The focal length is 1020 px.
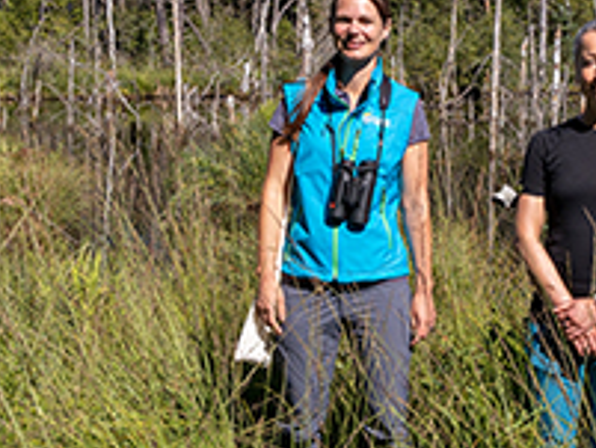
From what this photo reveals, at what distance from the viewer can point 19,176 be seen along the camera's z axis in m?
9.71

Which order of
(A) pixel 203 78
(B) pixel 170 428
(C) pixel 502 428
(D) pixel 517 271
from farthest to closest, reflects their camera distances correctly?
(A) pixel 203 78 → (D) pixel 517 271 → (B) pixel 170 428 → (C) pixel 502 428

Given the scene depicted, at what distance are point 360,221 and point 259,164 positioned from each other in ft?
19.4

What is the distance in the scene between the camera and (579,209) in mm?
2407

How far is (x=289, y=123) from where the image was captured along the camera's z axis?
264 centimetres

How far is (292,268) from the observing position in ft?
8.61

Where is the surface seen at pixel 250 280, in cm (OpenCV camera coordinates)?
(-18, 23, 422)

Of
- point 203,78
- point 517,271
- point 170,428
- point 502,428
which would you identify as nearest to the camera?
point 502,428

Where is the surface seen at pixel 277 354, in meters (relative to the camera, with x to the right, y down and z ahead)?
(-0.05, 0.34, 2.74)

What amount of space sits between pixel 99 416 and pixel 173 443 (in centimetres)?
27

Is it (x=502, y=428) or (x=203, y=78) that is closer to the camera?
(x=502, y=428)

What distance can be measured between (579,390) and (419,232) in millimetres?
631

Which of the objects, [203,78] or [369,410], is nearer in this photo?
[369,410]

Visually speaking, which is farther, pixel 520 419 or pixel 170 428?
pixel 170 428

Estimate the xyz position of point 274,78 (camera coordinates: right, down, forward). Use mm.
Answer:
(-359, -2524, 18233)

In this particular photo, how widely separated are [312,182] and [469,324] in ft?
3.71

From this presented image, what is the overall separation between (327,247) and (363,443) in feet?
2.14

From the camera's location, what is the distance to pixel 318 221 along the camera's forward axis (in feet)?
8.46

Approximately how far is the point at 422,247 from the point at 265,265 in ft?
1.38

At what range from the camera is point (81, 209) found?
33.1ft

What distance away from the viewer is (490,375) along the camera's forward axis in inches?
118

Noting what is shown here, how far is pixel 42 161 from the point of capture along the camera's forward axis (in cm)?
1125

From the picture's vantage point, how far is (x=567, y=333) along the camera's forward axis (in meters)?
2.38
